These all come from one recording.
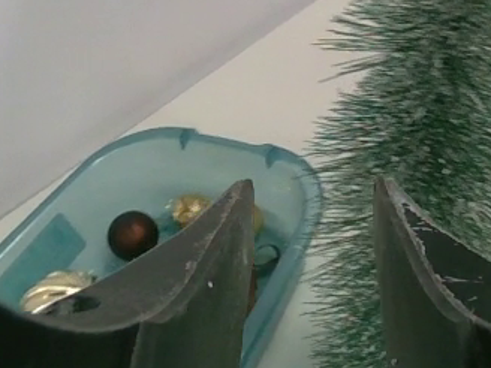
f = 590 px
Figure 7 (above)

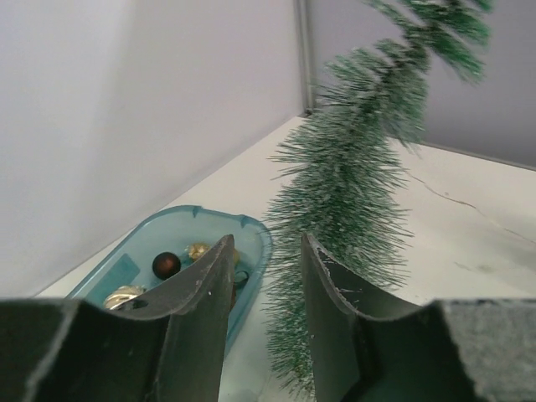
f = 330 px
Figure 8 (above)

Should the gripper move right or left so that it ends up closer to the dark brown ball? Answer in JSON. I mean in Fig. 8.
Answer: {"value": "left"}
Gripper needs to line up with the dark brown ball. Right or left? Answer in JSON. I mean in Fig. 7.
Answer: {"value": "left"}
